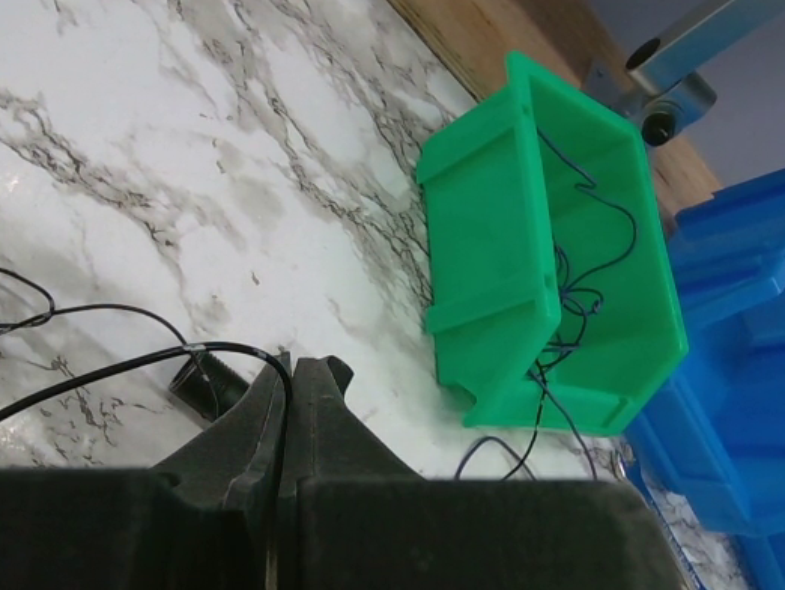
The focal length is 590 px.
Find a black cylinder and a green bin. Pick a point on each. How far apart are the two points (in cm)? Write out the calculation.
Black cylinder: at (211, 398), depth ~ 21.9 cm
Green bin: at (503, 197), depth ~ 28.2 cm
Offset in the image plane ~ 15.4 cm
Depth offset = 28.2 - 21.9 = 6.3 cm
Distance = sqrt(offset in the image plane**2 + depth offset**2) = sqrt(15.4**2 + 6.3**2) = 16.6 cm
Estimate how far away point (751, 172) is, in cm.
61.7
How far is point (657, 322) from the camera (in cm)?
31.6
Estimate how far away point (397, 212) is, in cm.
32.8
